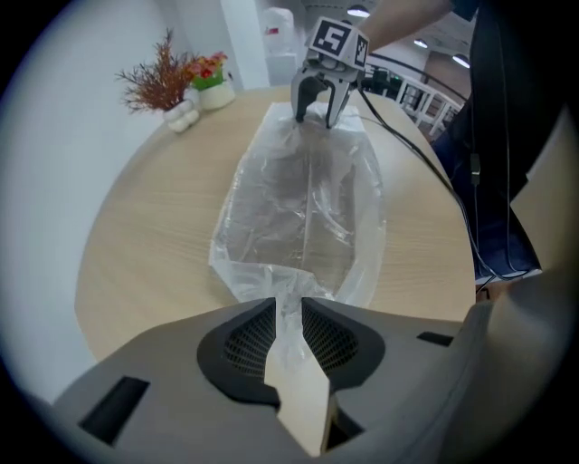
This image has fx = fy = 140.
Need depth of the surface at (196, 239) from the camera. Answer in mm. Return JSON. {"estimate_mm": 163}
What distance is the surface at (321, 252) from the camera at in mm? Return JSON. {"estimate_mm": 144}
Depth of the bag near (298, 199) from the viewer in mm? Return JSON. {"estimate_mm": 172}
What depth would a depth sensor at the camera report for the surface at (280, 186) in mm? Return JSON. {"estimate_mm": 183}
